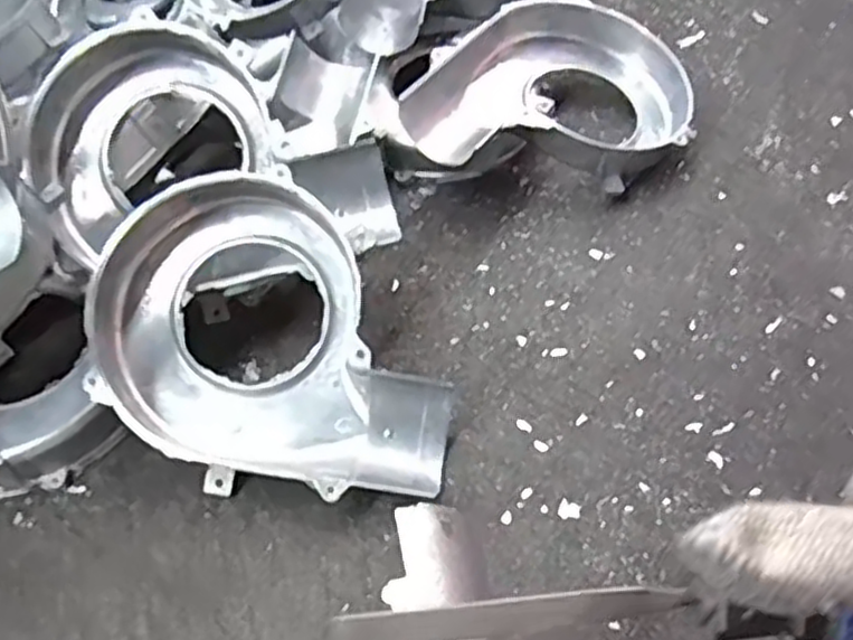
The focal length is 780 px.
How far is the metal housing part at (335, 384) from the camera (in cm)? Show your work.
Edge pixels: (88, 389), (451, 391)
Actual size ≈ 19.8 cm
Apparent size = √((451 − 88)² + (391 − 389)²) = 363 px
Depth = focal length × actual size / apparent size = 780 × 19.8 / 363 = 42.5 cm
